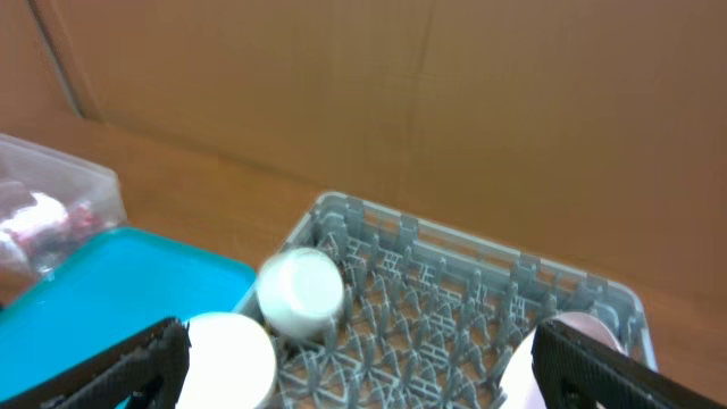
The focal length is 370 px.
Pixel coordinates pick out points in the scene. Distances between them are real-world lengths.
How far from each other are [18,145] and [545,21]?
90.6 centimetres

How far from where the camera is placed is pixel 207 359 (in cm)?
36.3

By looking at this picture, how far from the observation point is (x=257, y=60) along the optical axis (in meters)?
0.66

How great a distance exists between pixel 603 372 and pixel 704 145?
615 millimetres

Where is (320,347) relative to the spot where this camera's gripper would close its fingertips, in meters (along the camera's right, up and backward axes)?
(-0.051, -0.156, -0.393)

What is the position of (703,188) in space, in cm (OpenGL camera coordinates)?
(49.9, 2.2, -53.0)

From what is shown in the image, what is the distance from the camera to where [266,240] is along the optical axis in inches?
25.78

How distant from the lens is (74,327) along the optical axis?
49.8 cm

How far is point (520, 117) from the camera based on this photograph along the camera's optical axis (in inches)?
22.01

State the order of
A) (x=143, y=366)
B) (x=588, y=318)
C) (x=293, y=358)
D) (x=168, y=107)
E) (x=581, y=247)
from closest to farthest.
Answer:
(x=143, y=366)
(x=588, y=318)
(x=293, y=358)
(x=581, y=247)
(x=168, y=107)

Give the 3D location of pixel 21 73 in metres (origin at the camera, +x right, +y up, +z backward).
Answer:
(-0.756, 0.290, -0.818)

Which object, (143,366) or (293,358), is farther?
(293,358)

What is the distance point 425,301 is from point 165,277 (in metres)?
0.41

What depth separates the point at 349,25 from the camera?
1.851 feet

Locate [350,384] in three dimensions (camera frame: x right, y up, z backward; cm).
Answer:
(-1.1, -22.5, -45.5)

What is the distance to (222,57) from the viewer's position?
67.7 centimetres

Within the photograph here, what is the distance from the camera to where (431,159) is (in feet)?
2.15

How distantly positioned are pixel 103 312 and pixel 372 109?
0.51 m

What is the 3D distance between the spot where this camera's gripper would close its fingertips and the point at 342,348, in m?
0.43

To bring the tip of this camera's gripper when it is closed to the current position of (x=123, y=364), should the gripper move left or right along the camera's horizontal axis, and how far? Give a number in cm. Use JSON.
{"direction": "left", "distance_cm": 4.5}

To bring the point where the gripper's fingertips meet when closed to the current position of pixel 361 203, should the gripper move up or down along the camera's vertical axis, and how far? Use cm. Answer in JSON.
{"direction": "up", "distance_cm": 3.3}

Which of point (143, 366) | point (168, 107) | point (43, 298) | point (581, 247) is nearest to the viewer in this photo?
point (143, 366)

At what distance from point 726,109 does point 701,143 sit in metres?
0.05

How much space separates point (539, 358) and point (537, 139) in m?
0.55

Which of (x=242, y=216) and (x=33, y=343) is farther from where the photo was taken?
(x=242, y=216)

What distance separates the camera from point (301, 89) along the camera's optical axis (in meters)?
0.66
